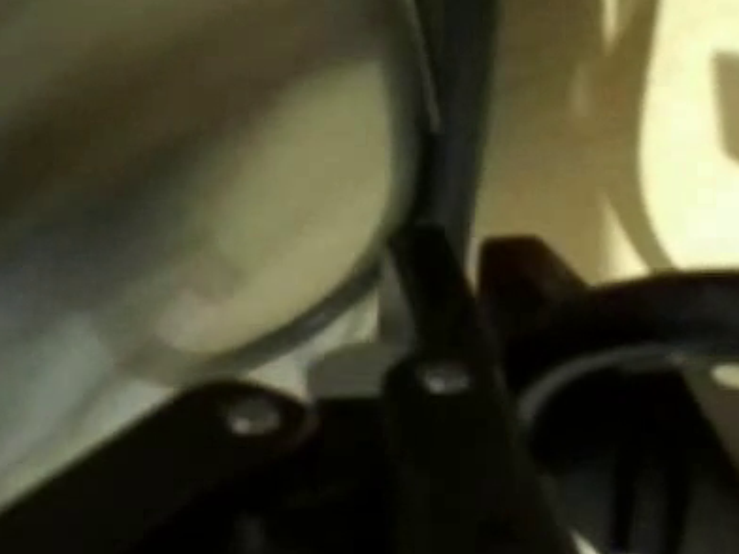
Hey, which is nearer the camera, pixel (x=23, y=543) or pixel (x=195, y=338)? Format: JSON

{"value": "pixel (x=23, y=543)"}

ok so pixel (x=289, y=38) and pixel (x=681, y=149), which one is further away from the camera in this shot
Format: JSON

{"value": "pixel (x=681, y=149)"}

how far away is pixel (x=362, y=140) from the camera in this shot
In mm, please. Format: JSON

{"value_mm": 188}

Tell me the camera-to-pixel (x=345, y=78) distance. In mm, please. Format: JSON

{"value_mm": 181}

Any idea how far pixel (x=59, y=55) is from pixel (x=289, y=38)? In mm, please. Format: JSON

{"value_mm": 33}

